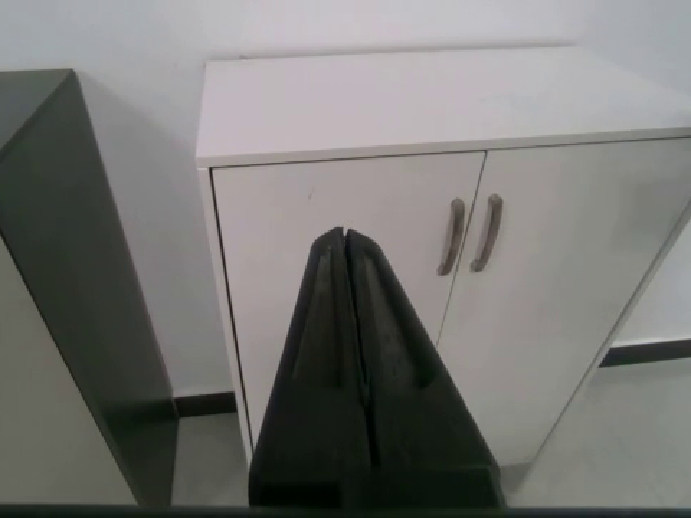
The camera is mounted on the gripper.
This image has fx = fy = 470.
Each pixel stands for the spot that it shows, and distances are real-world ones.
Prompt: The spot at (343, 81) from the spot at (172, 174), distance?
Response: 28.7 centimetres

Prompt: How far do you reckon the spot at (123, 287) is from the spot at (662, 114)?
Response: 67.1 centimetres

Prompt: So is the spot at (123, 287) further from the camera than 96 centimetres, would you say? (Y/N)
Response: N

